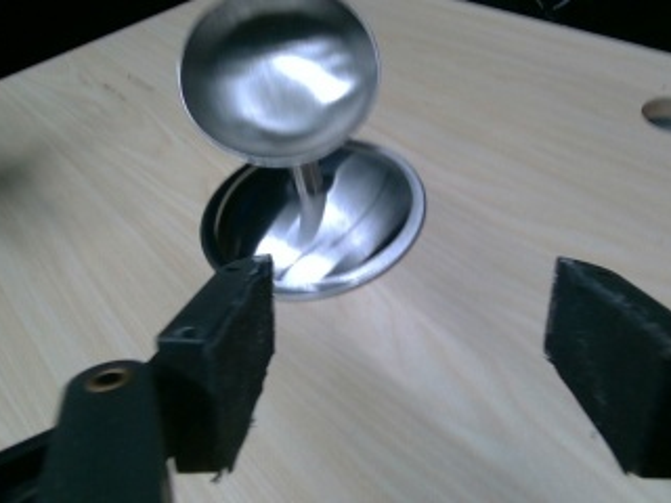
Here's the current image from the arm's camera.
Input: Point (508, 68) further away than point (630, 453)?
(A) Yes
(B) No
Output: A
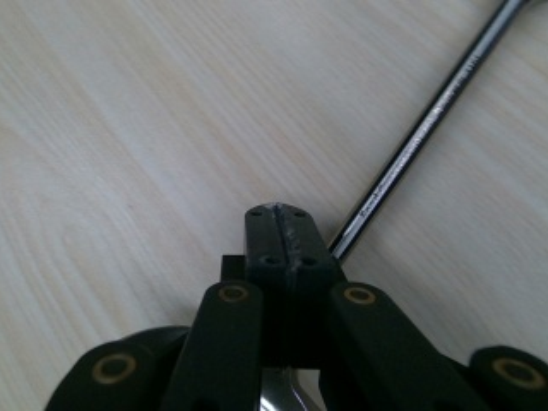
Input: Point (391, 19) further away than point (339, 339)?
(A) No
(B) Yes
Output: B
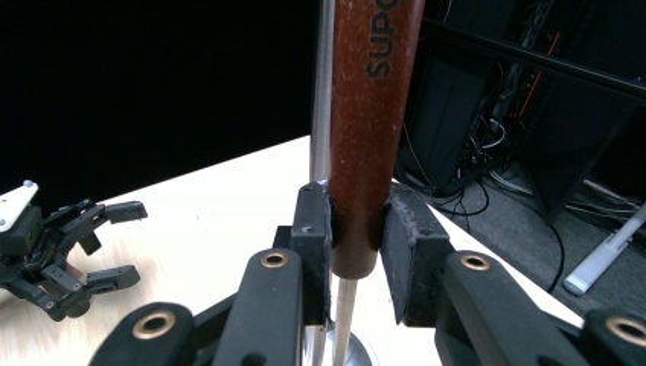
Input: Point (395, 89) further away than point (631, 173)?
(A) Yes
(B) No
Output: B
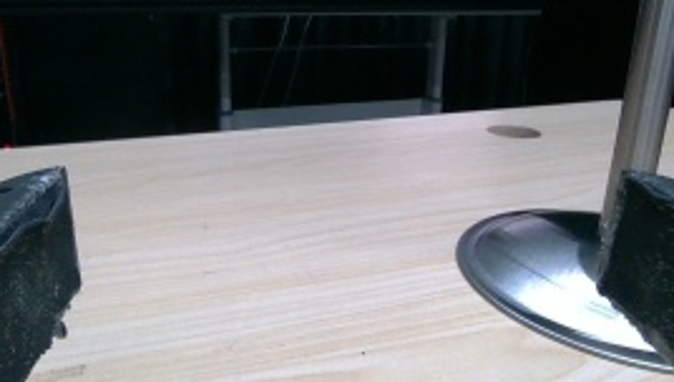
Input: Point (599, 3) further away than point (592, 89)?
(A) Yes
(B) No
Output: B
